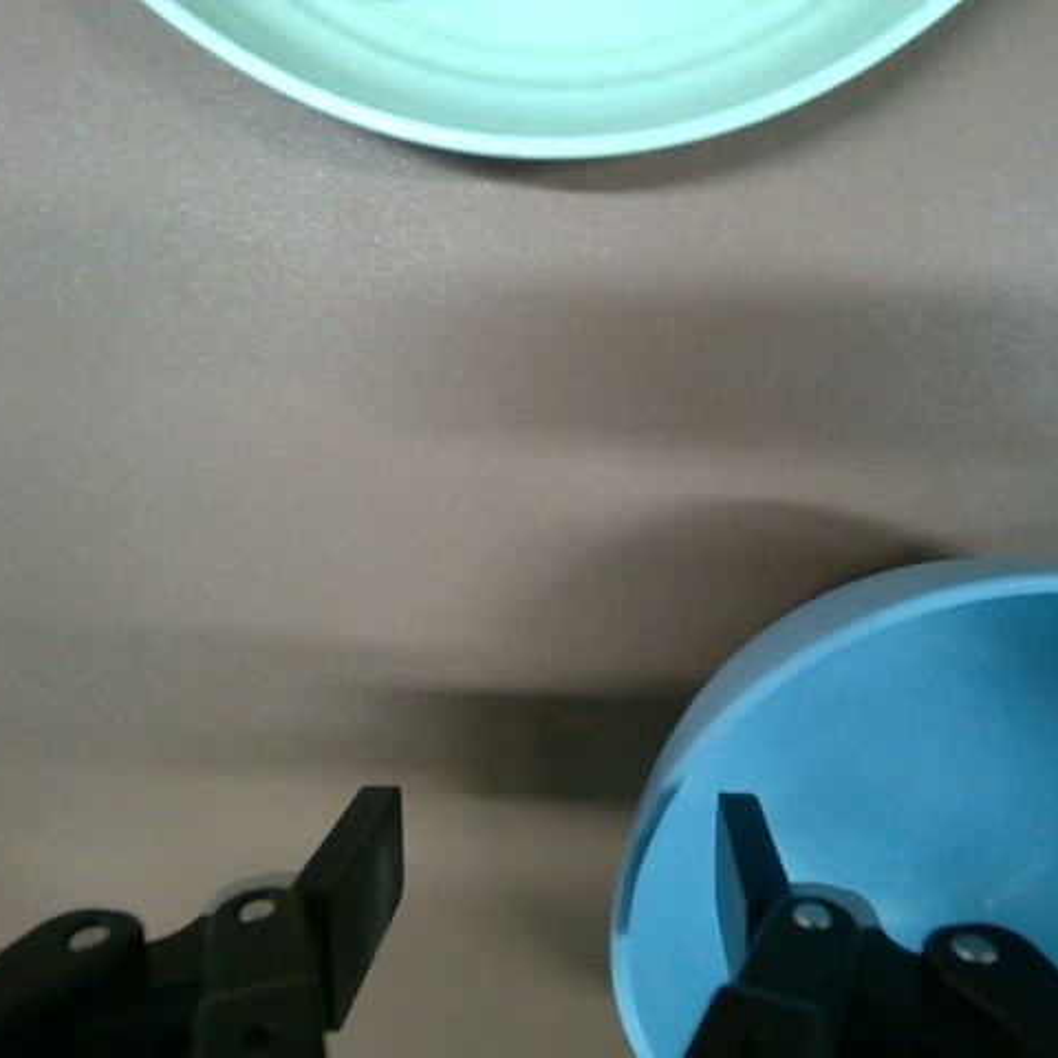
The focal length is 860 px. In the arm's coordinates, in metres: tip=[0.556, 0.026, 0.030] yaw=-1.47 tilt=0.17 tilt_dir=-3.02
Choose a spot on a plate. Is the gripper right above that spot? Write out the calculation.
Plate: at (508, 78)
Going straight down, the gripper lands at: (565, 766)
Offset right in the picture ≈ -0.006 m
Offset up in the picture ≈ 0.142 m
Picture right, in the arm's axes = (cos(yaw), sin(yaw)) = (cos(-1.47), sin(-1.47)) = (0.101, -0.995)
Picture up, in the arm's axes = (-sin(yaw), cos(yaw)) = (0.995, 0.101)
Move = offset right · picture right + offset up · picture up = -0.006 · (0.101, -0.995) + 0.142 · (0.995, 0.101) = (0.141, 0.020) m
Goal = tip + move = (0.556, 0.026) + (0.141, 0.020) = (0.697, 0.046) m
Distance to move = √(0.141² + 0.020²) = 0.142 m
Lined up (within 0.02 m)? 0.142 ≥ 0.02, so no
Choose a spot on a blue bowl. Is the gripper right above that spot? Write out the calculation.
Blue bowl: at (1052, 754)
Going straight down, the gripper lands at: (565, 766)
Offset right in the picture ≈ 0.111 m
Offset up in the picture ≈ 0.004 m
Picture right, in the arm's axes = (cos(yaw), sin(yaw)) = (cos(-1.47), sin(-1.47)) = (0.101, -0.995)
Picture up, in the arm's axes = (-sin(yaw), cos(yaw)) = (0.995, 0.101)
Move = offset right · picture right + offset up · picture up = 0.111 · (0.101, -0.995) + 0.004 · (0.995, 0.101) = (0.015, -0.110) m
Goal = tip + move = (0.556, 0.026) + (0.015, -0.110) = (0.571, -0.084) m
Distance to move = √(0.015² + (-0.110)²) = 0.111 m
Lined up (within 0.02 m)? 0.111 ≥ 0.02, so no
